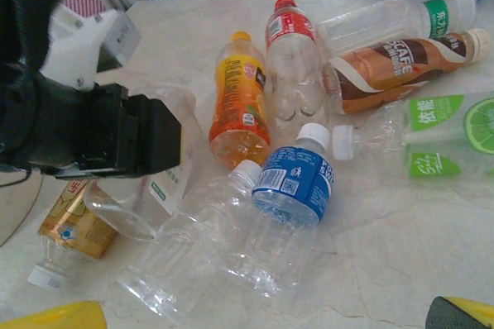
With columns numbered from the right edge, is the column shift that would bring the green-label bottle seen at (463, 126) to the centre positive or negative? Positive
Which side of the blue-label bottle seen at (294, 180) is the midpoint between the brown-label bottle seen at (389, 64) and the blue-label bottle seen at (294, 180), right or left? Right
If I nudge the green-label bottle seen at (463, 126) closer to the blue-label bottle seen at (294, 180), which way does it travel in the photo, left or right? Left
